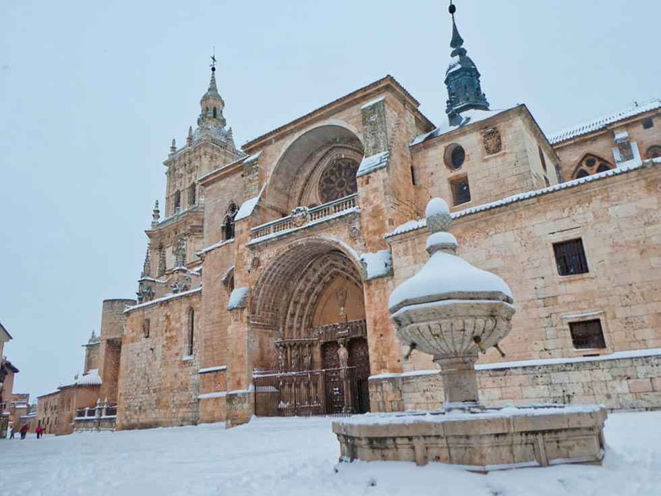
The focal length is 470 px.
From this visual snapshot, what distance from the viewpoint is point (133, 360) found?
870 inches

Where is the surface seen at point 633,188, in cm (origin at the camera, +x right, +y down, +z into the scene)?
(597, -117, 916)

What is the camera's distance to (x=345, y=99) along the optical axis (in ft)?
52.6

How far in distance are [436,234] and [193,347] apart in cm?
1599

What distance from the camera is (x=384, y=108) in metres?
15.0

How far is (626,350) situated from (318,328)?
10.3 meters

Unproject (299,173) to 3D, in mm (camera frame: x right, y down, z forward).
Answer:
(-1241, -3000, 18812)

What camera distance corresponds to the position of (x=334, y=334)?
53.1ft

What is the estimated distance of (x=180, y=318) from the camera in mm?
20484

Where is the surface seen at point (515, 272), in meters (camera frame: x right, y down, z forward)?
(4.00, 0.54, 10.06)

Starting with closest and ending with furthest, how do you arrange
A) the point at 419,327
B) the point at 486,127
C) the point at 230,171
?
the point at 419,327, the point at 486,127, the point at 230,171

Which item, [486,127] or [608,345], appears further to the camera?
[486,127]

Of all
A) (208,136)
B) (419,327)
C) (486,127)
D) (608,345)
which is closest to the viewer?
(419,327)

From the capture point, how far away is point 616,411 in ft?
27.7

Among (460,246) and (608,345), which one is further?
(460,246)

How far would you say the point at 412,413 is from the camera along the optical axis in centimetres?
610

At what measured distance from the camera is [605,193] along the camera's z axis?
9414 mm

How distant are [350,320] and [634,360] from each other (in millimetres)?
9489

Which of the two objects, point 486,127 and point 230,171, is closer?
point 486,127

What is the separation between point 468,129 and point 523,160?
7.06 feet

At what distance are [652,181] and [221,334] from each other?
1473 centimetres

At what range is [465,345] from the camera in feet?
16.7

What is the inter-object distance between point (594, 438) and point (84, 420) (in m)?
27.6
